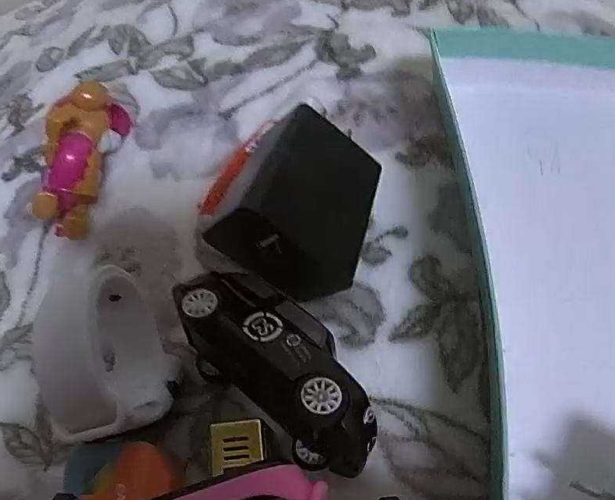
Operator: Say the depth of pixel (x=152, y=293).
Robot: Approximately 17.4 centimetres
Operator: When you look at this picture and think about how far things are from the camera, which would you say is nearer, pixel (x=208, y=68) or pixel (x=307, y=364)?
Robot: Pixel (x=307, y=364)
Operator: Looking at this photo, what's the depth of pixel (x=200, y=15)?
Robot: Approximately 28.5 centimetres
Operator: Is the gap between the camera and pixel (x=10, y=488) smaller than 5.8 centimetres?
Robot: No
